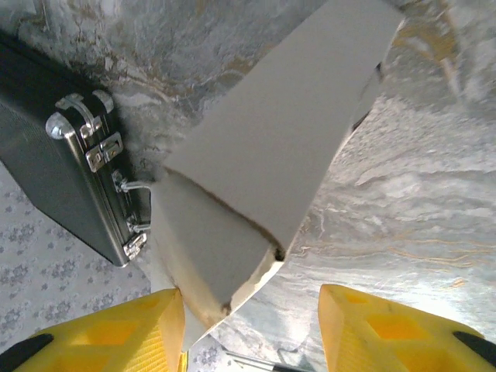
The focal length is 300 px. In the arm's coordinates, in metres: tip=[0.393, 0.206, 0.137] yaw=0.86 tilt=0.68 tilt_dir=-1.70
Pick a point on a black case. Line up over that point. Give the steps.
Black case: pixel (63, 151)
Spot straight below the gripper: (374, 116)
Gap right in the picture ~ -0.232 m
Gap up in the picture ~ -0.074 m
Picture right, in the arm's axes = (cos(yaw), sin(yaw)) = (cos(0.86), sin(0.86)) = (0.652, 0.758)
Picture up, in the arm's axes = (-sin(yaw), cos(yaw)) = (-0.758, 0.652)
Move = gap right * picture right + gap up * picture up = -0.232 * (0.652, 0.758) + (-0.074) * (-0.758, 0.652) = (-0.095, -0.224) m
New position = tip + move = (0.393, 0.206) + (-0.095, -0.224) = (0.298, -0.018) m
Length of the move = sqrt((-0.095)**2 + (-0.224)**2) = 0.243 m
Lined up already (within 0.02 m)? 0.243 >= 0.02, so no
